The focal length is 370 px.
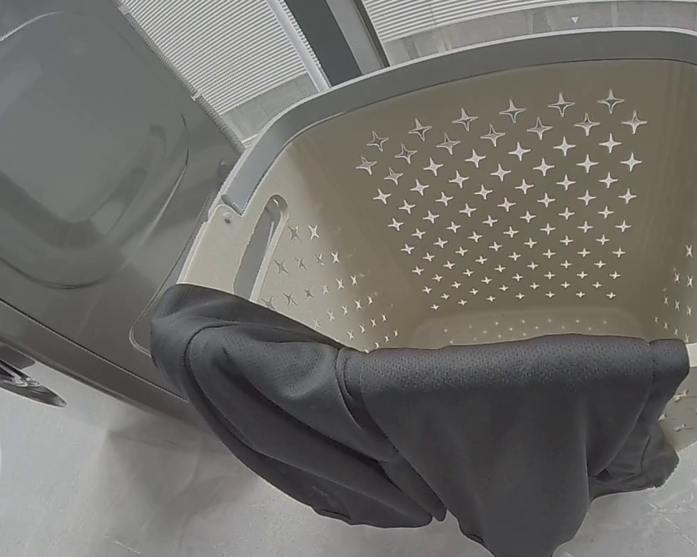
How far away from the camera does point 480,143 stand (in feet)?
1.048

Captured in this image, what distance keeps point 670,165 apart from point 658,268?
12.3cm

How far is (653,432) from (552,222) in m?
0.255

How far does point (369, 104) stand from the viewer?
31.6 cm

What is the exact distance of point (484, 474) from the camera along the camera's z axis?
0.166 meters

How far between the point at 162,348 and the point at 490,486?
0.193 m

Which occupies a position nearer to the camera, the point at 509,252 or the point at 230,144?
the point at 509,252

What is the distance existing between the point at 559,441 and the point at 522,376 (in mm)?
41

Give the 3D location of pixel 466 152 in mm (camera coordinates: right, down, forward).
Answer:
(104, -117, 330)

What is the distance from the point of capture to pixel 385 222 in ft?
1.361

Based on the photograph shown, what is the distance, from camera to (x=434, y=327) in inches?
20.93

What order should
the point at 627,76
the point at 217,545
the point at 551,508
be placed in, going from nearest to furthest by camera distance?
the point at 551,508, the point at 627,76, the point at 217,545

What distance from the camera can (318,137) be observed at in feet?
1.116

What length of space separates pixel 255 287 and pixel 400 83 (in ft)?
0.659

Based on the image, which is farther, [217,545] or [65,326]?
[217,545]

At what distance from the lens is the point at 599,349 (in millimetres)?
121

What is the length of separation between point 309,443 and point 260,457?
0.042 metres

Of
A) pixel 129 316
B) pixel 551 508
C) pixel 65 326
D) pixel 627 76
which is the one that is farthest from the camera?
pixel 129 316

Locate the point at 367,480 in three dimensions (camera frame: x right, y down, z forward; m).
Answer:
(0.011, 0.130, 0.216)

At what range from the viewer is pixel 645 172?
0.900 feet

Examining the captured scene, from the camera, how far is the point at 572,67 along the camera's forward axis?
0.802 feet

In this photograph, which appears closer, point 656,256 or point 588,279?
point 656,256

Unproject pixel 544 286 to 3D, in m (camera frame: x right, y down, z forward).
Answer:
(0.249, 0.001, 0.441)
